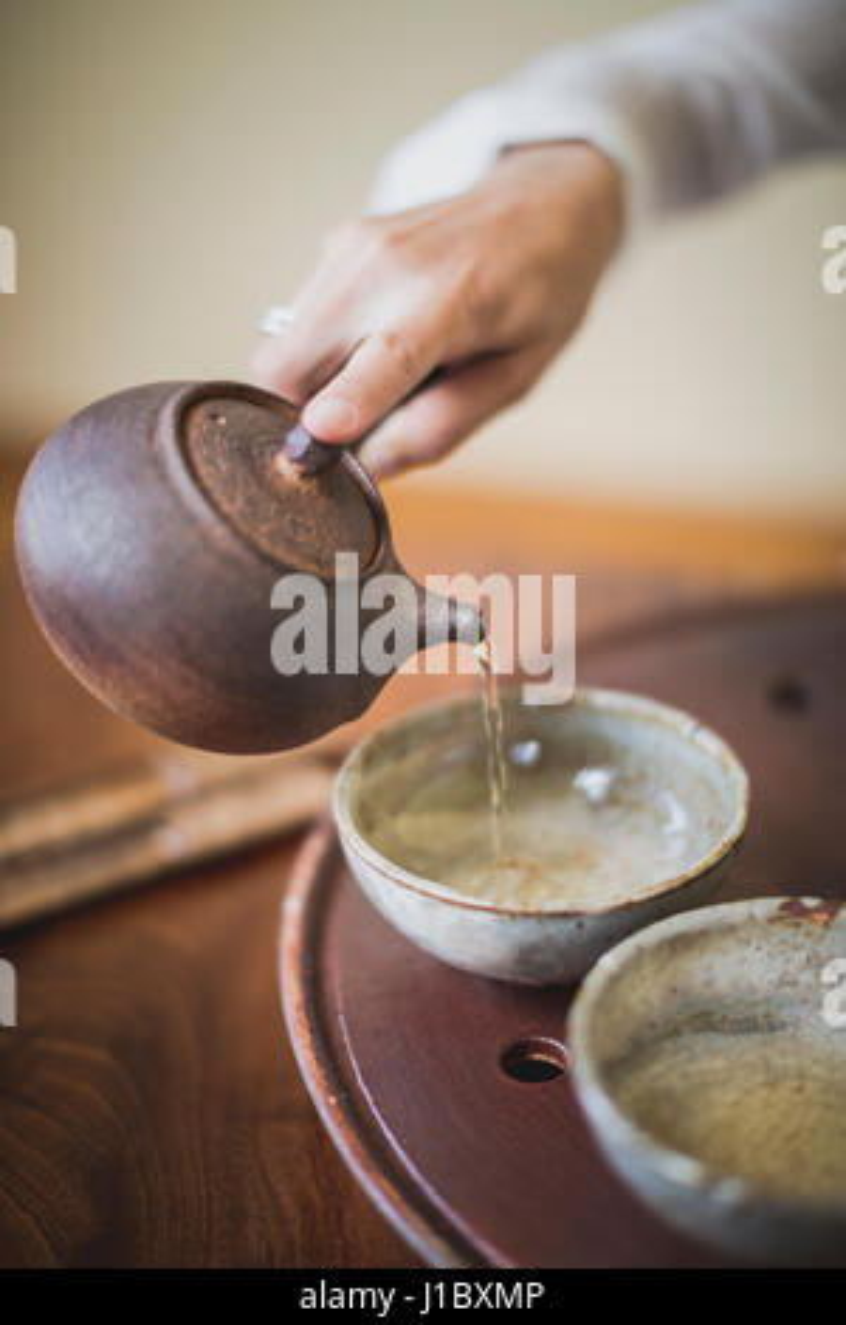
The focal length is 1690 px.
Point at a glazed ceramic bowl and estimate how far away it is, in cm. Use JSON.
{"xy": [576, 756], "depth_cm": 52.3}
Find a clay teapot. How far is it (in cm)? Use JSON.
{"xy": [204, 562], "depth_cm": 40.8}
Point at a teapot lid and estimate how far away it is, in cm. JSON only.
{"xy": [274, 480], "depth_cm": 42.6}
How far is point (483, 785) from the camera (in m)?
0.52
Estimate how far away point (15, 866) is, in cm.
57.5
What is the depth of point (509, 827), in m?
0.52
